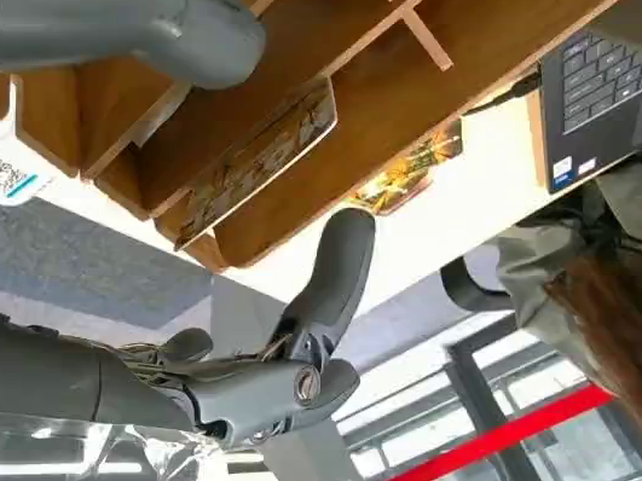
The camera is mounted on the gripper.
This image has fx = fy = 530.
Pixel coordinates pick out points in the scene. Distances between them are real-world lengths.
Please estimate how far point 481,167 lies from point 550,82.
10.3 centimeters
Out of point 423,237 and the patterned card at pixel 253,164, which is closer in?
The patterned card at pixel 253,164
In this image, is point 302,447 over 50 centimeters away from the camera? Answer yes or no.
Yes
